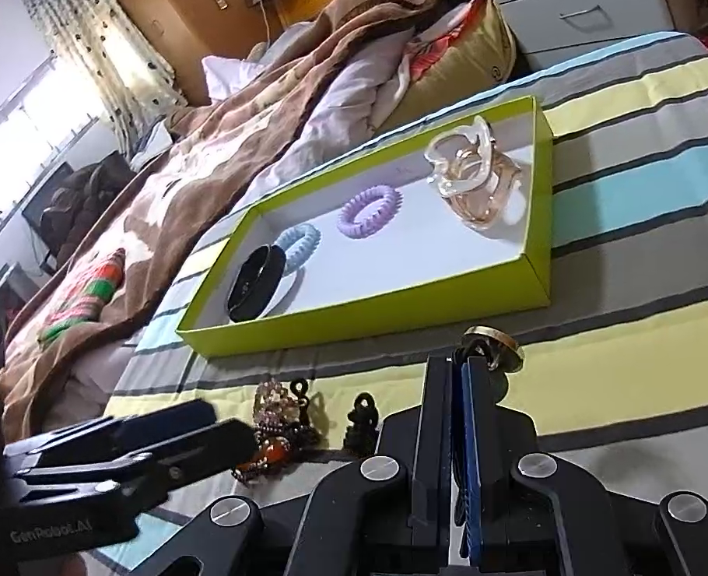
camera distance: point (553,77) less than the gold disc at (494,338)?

No

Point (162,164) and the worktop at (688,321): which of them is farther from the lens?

Point (162,164)

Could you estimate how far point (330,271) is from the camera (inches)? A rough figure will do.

13 inches

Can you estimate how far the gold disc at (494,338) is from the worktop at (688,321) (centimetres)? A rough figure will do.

9 centimetres

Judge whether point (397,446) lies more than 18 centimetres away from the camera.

No

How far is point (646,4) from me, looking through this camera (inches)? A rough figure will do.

26 inches

